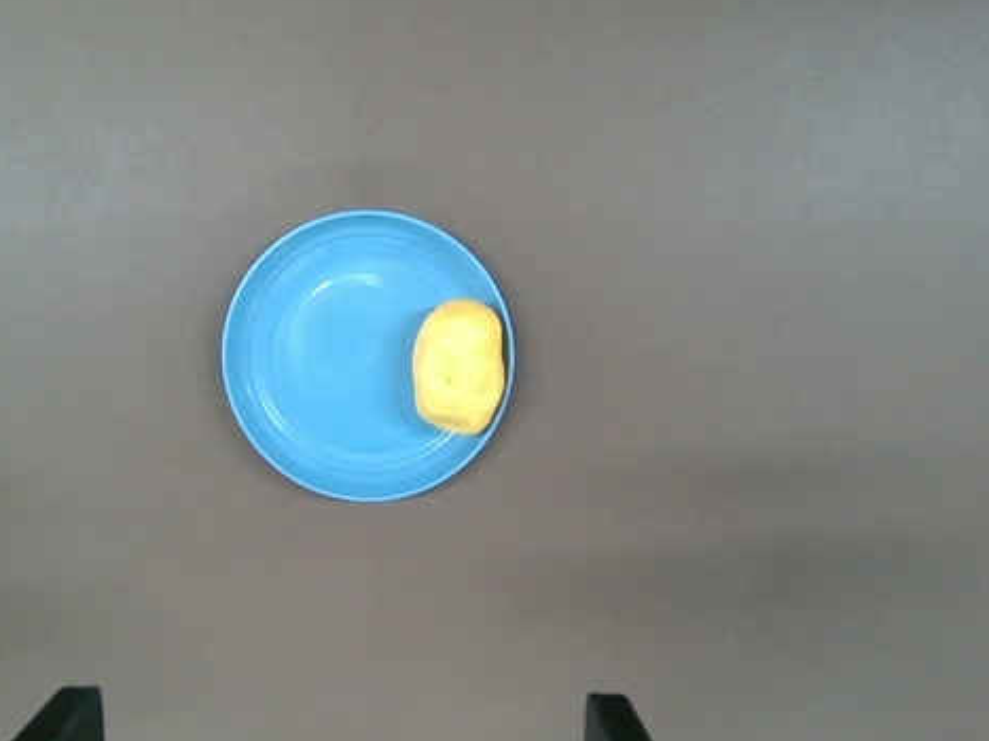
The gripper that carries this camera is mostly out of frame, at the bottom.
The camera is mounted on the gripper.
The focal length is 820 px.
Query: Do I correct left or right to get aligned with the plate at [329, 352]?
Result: left
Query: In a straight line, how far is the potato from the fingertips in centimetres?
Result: 38.2
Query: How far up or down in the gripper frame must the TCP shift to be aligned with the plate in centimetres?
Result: 5.1 up
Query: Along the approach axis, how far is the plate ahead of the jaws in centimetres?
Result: 42.4
